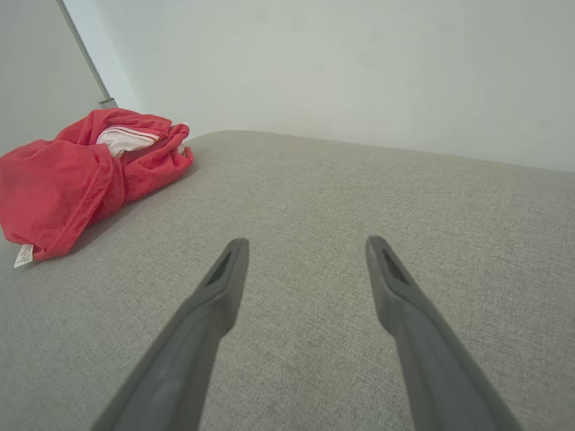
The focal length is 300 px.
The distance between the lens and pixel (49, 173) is 33.0 centimetres.
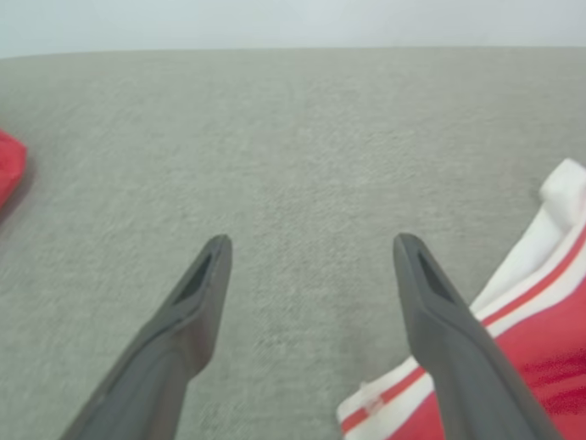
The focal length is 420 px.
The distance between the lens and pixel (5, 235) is 20.3 centimetres.
